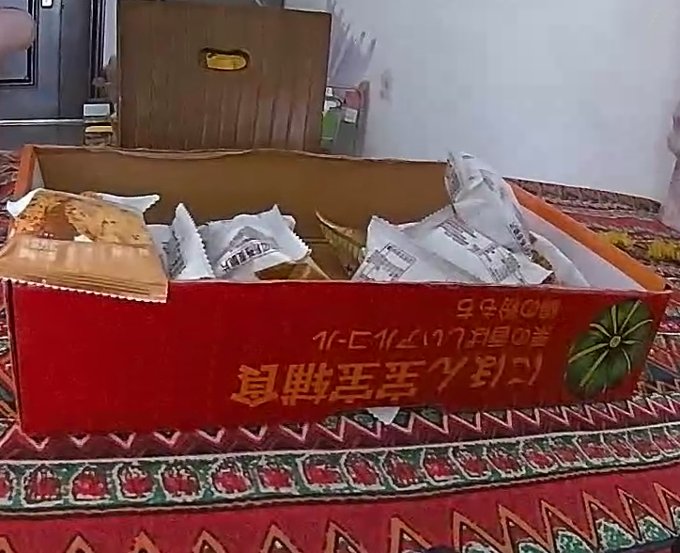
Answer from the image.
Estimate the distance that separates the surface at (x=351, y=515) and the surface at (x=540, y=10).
They're about 52.6 inches apart.
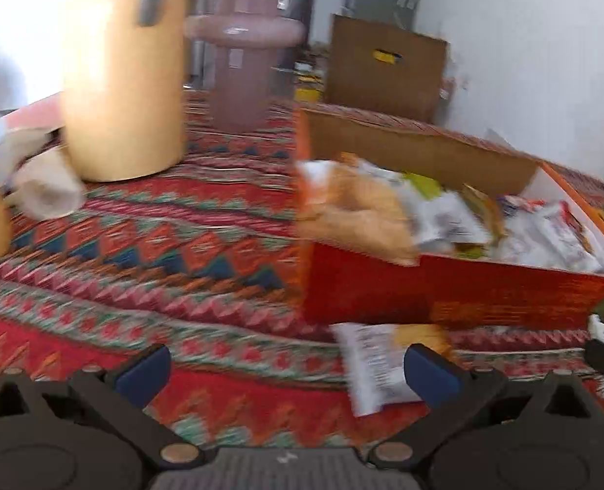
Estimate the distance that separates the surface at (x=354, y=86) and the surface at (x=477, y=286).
They're about 40.8 inches apart.
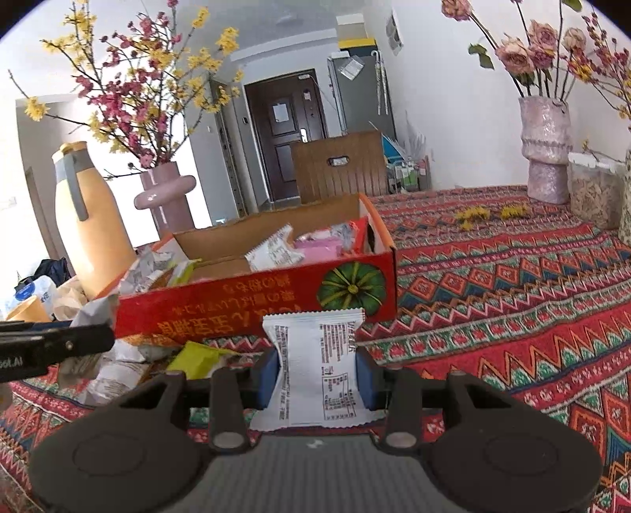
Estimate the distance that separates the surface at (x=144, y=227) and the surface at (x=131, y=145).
They're about 107.9 inches apart.
